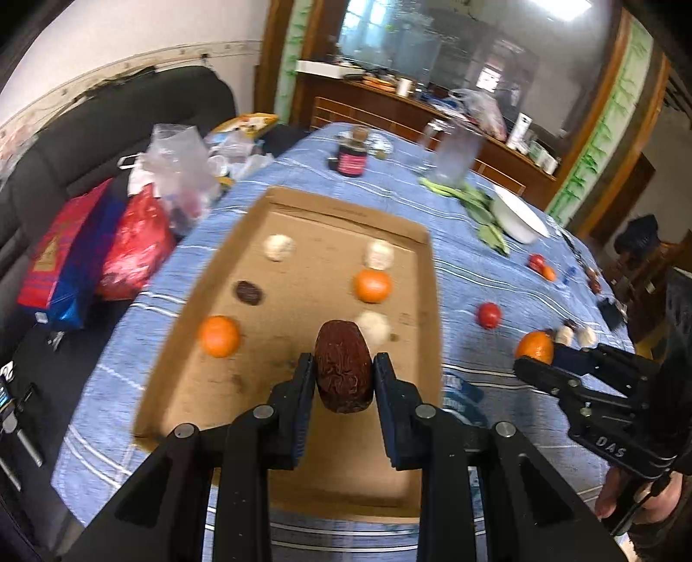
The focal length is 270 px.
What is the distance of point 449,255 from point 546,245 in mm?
357

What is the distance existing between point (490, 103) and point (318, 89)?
2.417ft

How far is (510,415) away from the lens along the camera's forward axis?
0.713 ft

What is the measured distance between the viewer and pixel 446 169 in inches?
17.77

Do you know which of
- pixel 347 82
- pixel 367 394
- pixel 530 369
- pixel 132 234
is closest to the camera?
pixel 367 394

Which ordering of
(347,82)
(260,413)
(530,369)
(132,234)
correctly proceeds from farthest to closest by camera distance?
(347,82) > (132,234) > (530,369) > (260,413)

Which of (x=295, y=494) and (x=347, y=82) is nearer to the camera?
(x=295, y=494)

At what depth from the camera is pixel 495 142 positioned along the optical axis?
2.533ft

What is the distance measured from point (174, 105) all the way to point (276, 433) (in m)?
1.169

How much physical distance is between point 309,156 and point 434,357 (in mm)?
389

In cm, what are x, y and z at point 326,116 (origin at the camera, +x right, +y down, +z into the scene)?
(-8.1, -79.0, 101.2)

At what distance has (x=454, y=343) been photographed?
0.257 m

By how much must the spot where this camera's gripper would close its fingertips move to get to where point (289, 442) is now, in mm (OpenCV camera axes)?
(-15, 8, -65)

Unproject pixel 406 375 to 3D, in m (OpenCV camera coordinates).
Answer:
(0.055, 0.076, 0.224)

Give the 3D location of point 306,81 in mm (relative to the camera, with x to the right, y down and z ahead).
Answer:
(-176, -961, 931)

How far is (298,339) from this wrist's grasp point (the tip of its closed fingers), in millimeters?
99

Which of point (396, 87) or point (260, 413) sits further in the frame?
point (396, 87)

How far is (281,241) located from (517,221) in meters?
0.412

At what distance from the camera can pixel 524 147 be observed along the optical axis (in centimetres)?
78.9

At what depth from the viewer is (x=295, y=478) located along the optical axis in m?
0.152

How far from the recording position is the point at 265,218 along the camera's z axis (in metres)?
0.307

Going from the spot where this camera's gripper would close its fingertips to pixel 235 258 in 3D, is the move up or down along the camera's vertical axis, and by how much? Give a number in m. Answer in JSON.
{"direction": "up", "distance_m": 0.068}

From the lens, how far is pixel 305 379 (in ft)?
0.316

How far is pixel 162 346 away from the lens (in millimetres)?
154

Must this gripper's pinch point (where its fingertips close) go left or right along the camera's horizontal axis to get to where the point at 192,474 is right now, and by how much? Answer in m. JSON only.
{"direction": "left", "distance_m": 0.040}

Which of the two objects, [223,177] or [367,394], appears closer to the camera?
[367,394]

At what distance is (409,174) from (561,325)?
1.332 ft
